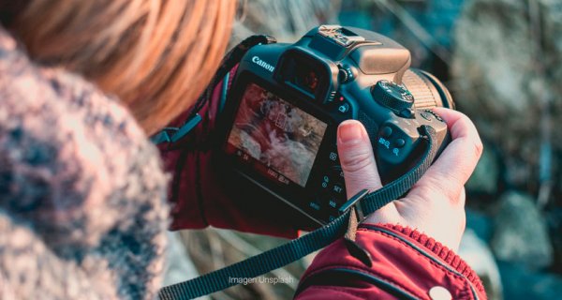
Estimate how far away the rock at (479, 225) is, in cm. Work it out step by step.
Edge pixels: (466, 213), (492, 233)
True size ≈ 11.6 cm
Apparent size = √((492 - 466)² + (233 - 213)²) = 33 px
Focal length ≈ 640 px
Depth = focal length × true size / apparent size = 640 × 11.6 / 33 = 225.0 cm
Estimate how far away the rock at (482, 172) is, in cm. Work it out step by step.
Edge pixels: (490, 146), (469, 192)
True size ≈ 18.1 cm
Apparent size = √((490 - 469)² + (192 - 146)²) = 51 px
Depth = focal length × true size / apparent size = 640 × 18.1 / 51 = 227.1 cm
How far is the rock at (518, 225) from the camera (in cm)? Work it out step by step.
Edge pixels: (522, 193), (522, 265)
True size ≈ 24.3 cm
Apparent size = 265 - 193 = 72 px
Depth = focal length × true size / apparent size = 640 × 24.3 / 72 = 216.0 cm
